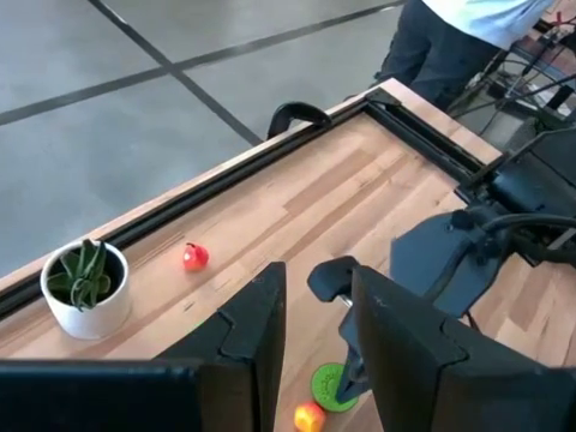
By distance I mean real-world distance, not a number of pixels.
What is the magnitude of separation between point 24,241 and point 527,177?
1.516 m

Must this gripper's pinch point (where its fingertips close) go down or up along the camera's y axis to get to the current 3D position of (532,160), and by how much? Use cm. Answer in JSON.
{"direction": "up", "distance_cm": 6.2}

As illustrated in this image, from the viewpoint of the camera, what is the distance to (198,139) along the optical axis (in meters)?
1.875

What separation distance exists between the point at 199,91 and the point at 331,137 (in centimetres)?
160.0

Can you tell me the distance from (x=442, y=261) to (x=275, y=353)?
19.3 cm

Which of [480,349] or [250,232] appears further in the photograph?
[250,232]

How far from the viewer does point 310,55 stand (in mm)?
2663

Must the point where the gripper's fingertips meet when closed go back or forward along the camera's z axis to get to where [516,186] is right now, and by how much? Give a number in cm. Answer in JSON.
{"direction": "forward", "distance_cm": 17.8}

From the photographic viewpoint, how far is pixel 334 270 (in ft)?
1.174

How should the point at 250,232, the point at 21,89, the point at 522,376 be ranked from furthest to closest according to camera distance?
the point at 21,89 → the point at 250,232 → the point at 522,376

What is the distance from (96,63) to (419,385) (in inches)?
93.35

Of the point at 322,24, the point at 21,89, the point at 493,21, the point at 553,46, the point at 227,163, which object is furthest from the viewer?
the point at 322,24

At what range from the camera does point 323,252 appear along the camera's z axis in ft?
1.785

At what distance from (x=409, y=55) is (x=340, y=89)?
1.111 meters

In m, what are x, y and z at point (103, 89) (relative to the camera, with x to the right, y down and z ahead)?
(-0.918, -0.631, 1.918)

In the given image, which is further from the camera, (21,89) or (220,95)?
(220,95)

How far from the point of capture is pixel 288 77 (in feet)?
7.933

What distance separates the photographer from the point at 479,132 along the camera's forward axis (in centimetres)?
230.0

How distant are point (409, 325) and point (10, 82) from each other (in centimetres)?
225.6

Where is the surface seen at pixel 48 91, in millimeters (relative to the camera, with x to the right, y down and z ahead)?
(-1131, -587, 1810)

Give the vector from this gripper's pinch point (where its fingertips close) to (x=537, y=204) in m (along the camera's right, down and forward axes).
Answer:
(0.171, -0.028, 0.172)

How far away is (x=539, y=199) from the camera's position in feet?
0.924

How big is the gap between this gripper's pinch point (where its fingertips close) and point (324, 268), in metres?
0.257

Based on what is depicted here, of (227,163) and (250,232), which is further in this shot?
(227,163)

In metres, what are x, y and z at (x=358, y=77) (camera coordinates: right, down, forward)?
(0.478, -0.946, 2.660)

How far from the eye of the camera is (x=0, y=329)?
377 millimetres

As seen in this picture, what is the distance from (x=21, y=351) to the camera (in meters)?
0.370
